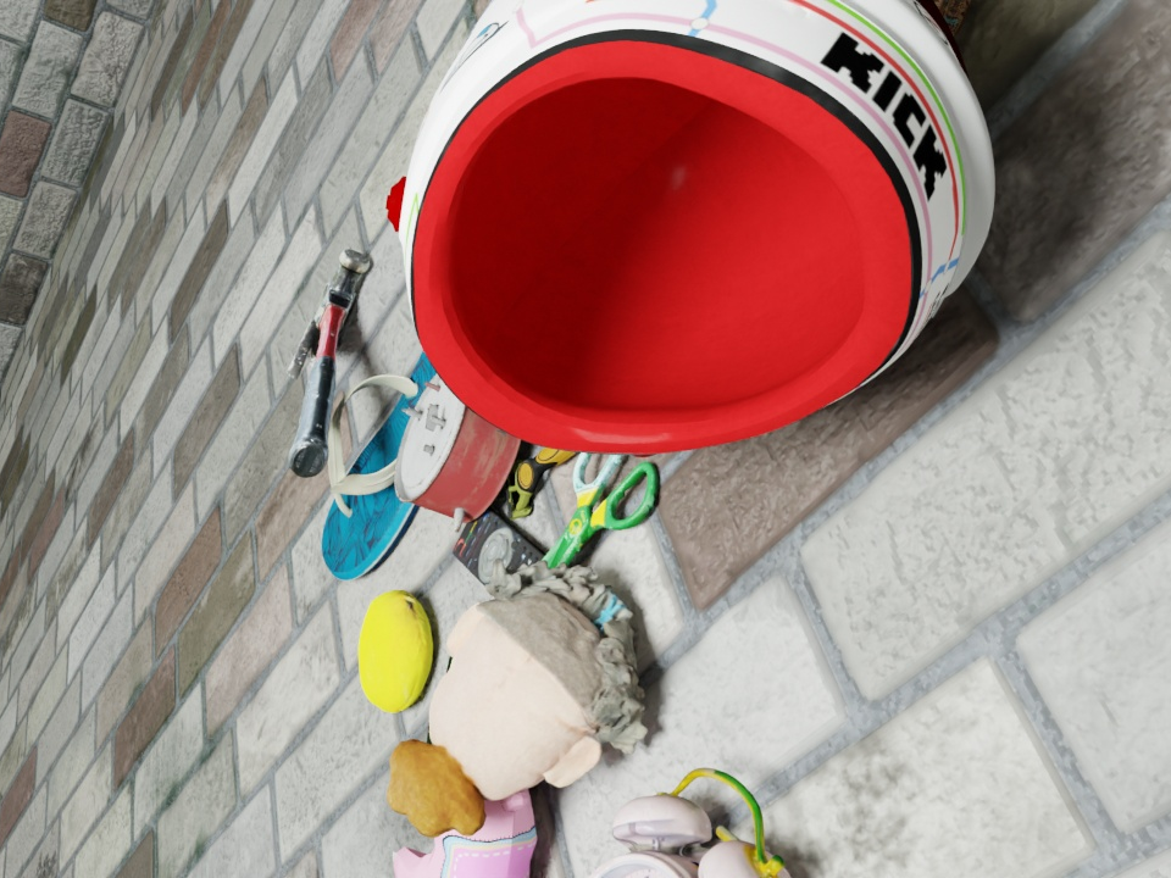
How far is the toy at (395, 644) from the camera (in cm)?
86.1
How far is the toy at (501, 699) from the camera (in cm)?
64.1
